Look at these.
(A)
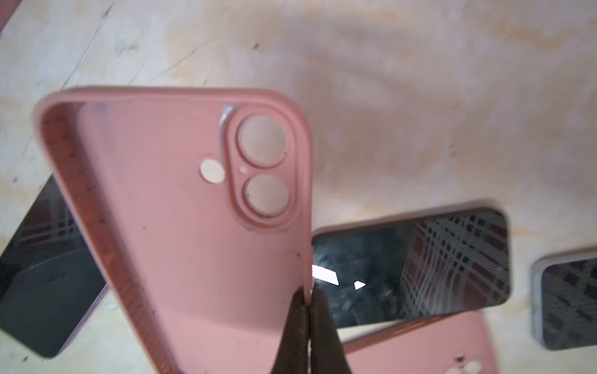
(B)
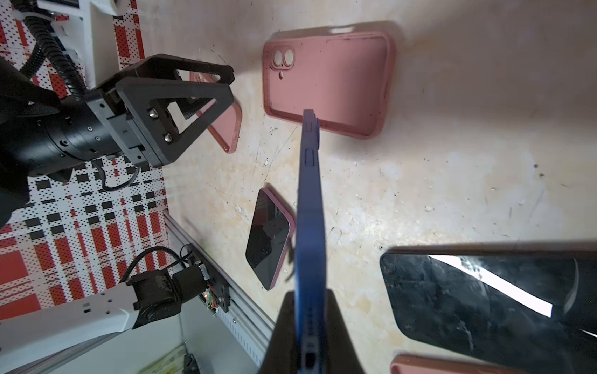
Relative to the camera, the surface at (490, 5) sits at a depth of 121 millimetres.
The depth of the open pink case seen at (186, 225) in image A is 95 millimetres.
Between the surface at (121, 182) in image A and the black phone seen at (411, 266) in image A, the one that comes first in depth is the surface at (121, 182) in image A.
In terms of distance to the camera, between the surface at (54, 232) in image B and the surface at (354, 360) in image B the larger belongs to the surface at (54, 232) in image B.
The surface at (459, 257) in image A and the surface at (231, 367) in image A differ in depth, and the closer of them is the surface at (231, 367) in image A.
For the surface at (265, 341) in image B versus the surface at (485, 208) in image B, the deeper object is the surface at (265, 341) in image B.
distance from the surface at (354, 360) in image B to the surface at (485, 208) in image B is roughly 137 millimetres
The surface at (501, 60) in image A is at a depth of 153 millimetres.
